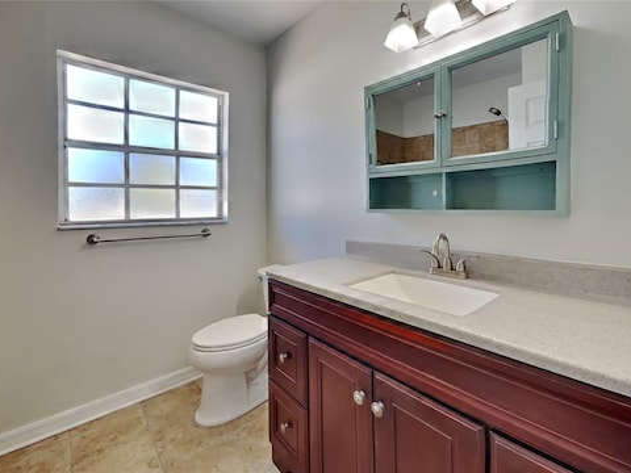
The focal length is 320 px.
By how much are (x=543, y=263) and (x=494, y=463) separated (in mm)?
709

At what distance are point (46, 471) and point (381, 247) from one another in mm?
1868

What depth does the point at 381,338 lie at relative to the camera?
3.04ft

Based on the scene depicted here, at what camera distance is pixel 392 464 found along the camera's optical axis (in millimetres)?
890

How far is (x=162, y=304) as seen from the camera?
213 centimetres

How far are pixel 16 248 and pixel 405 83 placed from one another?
81.2 inches

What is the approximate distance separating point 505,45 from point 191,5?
6.18ft

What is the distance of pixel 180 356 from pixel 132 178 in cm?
122

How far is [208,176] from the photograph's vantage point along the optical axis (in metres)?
2.35

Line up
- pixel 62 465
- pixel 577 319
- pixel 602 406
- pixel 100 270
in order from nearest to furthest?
pixel 602 406 < pixel 577 319 < pixel 62 465 < pixel 100 270

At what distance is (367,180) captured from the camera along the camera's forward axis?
5.25 ft

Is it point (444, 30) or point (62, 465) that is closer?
point (444, 30)

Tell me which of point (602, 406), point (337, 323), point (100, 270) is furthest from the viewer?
point (100, 270)

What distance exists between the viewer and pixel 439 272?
1.31 metres

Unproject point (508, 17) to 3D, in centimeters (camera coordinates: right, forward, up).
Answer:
(72, 116, 82)

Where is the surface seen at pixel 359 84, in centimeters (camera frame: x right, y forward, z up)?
(25, 174, 84)

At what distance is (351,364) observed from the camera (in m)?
1.01

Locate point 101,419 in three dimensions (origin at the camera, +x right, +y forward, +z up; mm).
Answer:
(-1216, 1861, -1048)

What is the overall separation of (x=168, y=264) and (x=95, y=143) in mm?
825

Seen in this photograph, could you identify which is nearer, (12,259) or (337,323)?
(337,323)

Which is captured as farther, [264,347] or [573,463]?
[264,347]

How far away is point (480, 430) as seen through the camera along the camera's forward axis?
692 millimetres

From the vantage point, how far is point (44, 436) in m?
1.72
